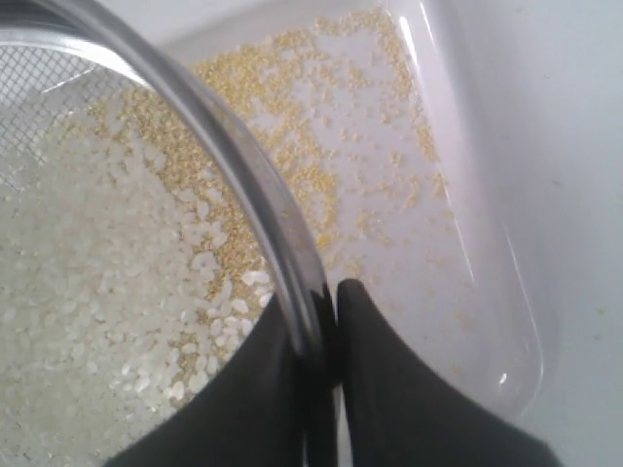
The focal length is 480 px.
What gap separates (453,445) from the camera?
61mm

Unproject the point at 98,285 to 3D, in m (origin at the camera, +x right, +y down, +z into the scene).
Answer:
(-0.060, 0.020, 0.137)

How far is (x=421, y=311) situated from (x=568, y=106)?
0.325 feet

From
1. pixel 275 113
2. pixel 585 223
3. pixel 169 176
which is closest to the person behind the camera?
pixel 169 176

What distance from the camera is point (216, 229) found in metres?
0.13

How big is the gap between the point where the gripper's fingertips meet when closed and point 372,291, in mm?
84

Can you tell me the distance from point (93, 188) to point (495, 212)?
0.15 meters

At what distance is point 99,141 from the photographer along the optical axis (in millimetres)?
135

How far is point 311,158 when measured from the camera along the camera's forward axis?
20.8cm

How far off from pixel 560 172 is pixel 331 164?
0.09 m

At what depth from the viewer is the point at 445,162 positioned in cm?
19.7

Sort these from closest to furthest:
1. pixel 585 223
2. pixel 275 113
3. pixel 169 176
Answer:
pixel 169 176, pixel 585 223, pixel 275 113

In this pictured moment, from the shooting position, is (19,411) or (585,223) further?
(585,223)

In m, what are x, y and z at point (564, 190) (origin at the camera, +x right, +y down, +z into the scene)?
(0.098, -0.009, 0.188)

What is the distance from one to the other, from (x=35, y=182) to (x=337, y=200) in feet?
0.37

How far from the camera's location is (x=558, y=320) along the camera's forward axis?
0.19 meters

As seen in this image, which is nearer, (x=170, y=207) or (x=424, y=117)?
(x=170, y=207)

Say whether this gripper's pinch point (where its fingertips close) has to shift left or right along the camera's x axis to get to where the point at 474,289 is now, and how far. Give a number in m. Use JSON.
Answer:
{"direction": "right", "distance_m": 0.064}

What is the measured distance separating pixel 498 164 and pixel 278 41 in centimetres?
10.8

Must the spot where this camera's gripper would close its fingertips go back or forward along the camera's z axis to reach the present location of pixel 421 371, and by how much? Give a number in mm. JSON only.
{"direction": "back", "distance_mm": 40}

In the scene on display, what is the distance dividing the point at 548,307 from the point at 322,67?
0.13m

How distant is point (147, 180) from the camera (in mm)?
134

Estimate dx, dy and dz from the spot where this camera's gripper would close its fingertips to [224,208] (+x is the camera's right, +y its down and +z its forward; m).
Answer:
(-0.025, -0.035, 0.012)

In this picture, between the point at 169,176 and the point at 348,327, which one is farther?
the point at 169,176

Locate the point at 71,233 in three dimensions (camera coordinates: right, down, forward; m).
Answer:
(-0.068, 0.006, 0.138)

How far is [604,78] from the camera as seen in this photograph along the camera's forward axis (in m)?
0.19

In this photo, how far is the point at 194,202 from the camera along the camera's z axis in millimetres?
132
